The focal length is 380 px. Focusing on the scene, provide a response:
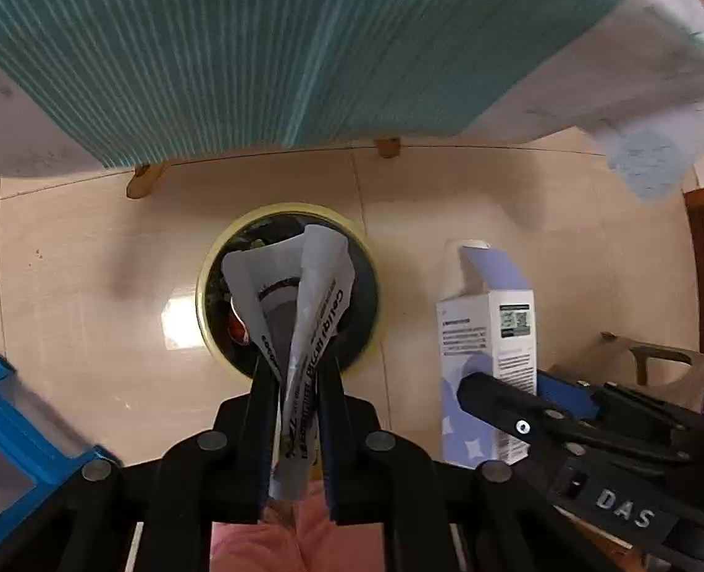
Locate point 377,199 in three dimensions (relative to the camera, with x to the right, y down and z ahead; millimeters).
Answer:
(54, -179, 776)

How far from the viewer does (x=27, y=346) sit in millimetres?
566

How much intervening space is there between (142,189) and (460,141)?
0.713 meters

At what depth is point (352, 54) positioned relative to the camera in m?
0.107

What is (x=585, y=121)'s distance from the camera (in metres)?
0.191

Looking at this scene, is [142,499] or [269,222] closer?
[142,499]

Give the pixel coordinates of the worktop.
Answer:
(285,1)

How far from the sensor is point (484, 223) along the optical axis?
2.757 ft

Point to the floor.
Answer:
(75, 279)

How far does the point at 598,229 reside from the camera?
3.135 feet

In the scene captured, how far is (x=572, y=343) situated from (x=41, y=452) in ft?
4.056

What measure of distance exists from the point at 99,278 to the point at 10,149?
24.77 inches

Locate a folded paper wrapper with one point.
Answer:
(304, 322)

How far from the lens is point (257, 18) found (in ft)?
0.268

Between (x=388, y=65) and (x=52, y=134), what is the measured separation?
0.131 m

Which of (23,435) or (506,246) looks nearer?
(23,435)

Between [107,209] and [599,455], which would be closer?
[599,455]

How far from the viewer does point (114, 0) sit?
2.22 inches

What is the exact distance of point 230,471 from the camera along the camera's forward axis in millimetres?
71

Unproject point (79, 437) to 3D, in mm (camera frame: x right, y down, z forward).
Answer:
(-542, 324, 586)
